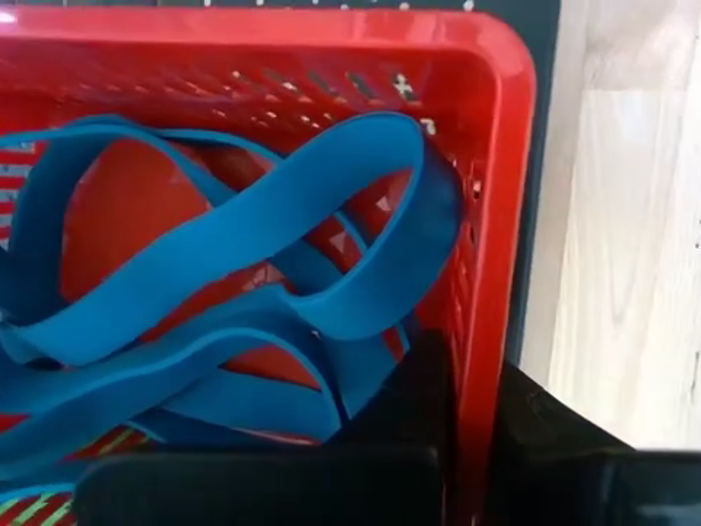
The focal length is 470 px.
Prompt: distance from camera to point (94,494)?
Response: Its depth is about 1.5 in.

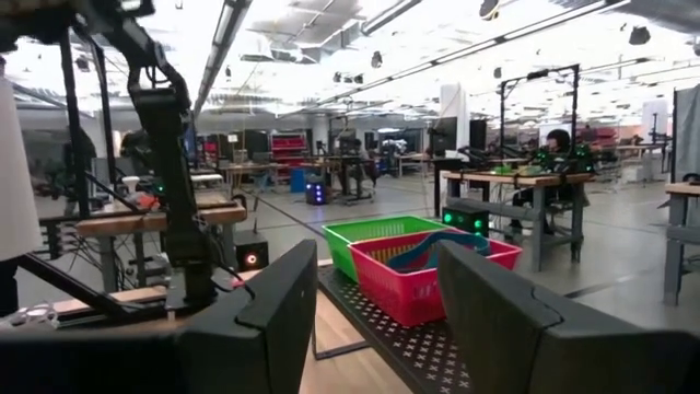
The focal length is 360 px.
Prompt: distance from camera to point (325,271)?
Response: Its depth is about 19.1 in.

